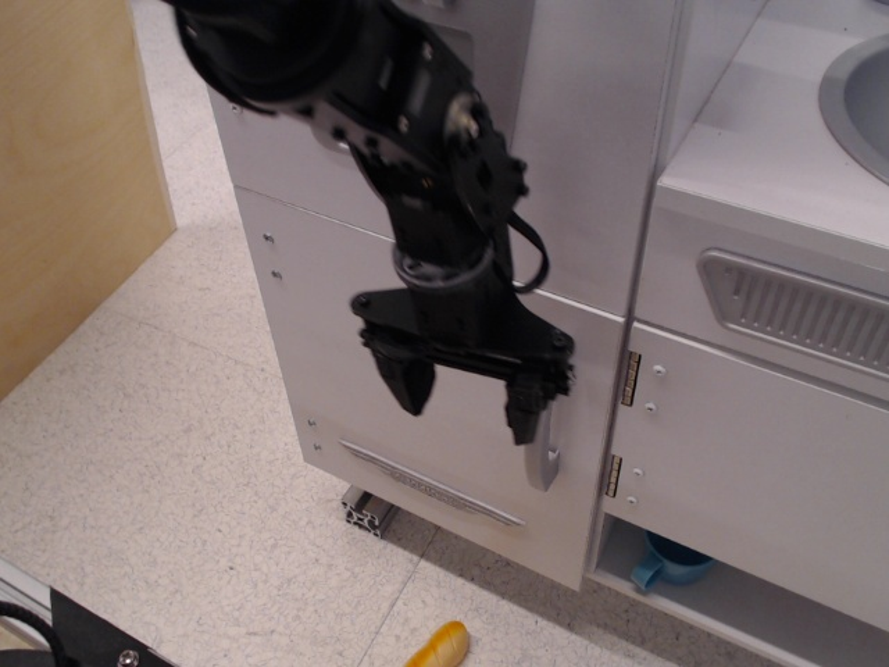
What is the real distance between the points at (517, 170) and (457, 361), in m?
0.099
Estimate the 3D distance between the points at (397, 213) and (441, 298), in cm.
4.3
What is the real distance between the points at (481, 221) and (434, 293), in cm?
3.6
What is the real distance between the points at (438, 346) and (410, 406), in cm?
6.0
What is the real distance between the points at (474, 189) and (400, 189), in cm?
3.0
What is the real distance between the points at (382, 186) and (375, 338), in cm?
9.0
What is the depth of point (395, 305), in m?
0.376
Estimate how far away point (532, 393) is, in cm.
35.6
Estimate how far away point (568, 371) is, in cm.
36.1
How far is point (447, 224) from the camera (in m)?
0.300
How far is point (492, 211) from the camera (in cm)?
30.8
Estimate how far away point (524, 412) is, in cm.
37.0
